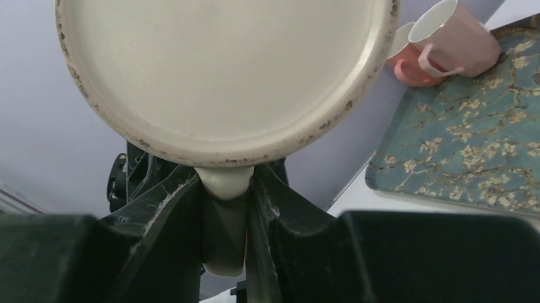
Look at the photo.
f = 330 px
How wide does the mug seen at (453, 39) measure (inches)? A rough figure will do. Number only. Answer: 5
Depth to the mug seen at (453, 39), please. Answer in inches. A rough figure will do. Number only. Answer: 18
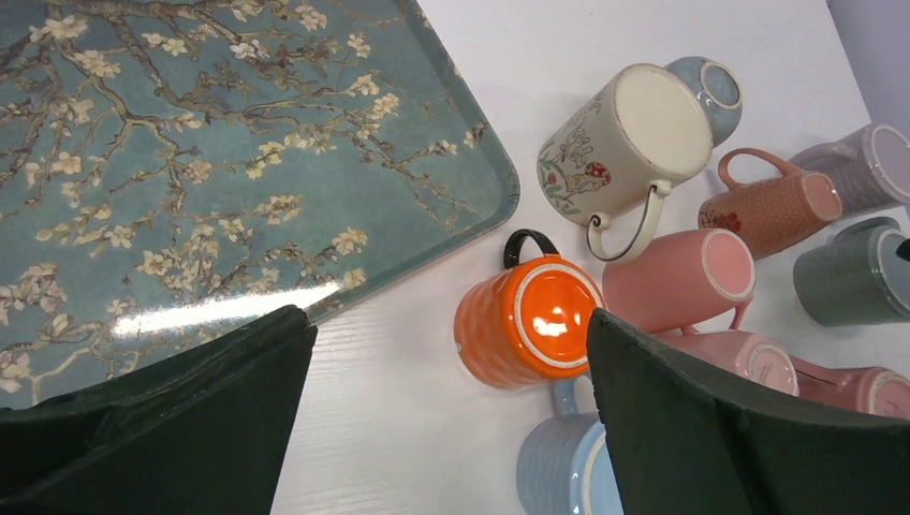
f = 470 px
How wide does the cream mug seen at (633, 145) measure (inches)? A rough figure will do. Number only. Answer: 4
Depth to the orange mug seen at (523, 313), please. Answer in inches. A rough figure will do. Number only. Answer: 12
